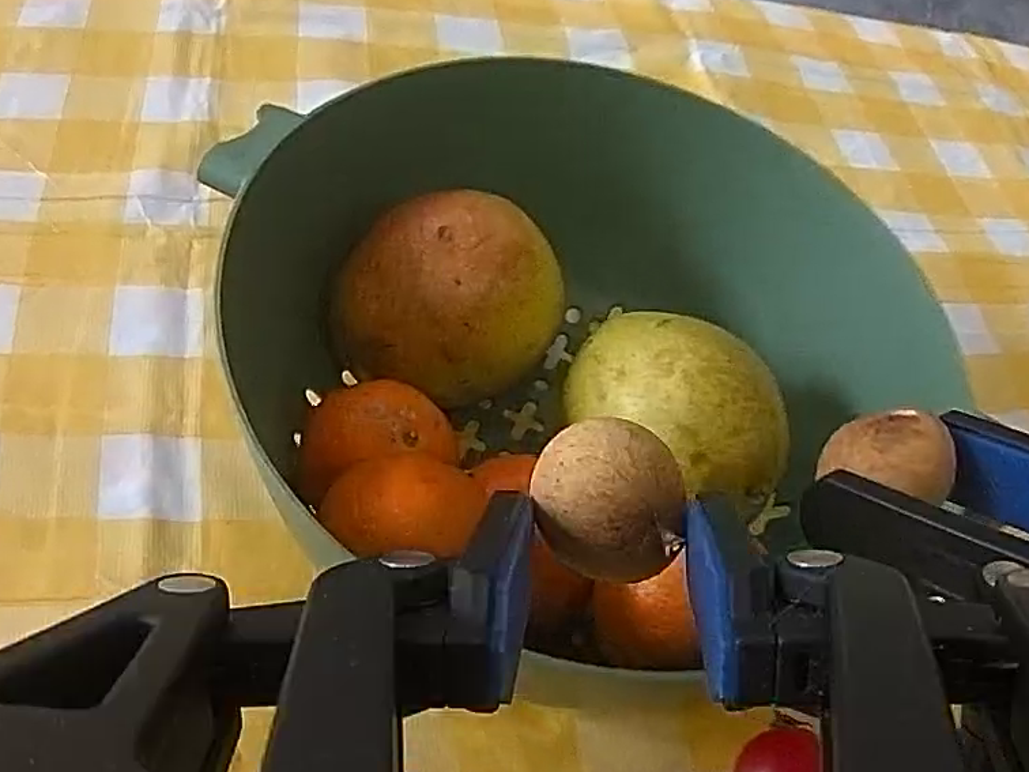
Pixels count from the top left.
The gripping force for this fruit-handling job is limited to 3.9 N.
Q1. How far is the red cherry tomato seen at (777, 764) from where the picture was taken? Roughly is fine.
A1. 238 millimetres.

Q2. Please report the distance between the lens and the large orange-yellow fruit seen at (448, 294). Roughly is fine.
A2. 268 millimetres.

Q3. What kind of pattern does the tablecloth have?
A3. It has a yellow and white checked pattern.

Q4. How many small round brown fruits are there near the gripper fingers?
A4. Two

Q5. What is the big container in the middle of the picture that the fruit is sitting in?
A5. A green colander

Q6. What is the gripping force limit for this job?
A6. The gripping force limit is 3.9 N.

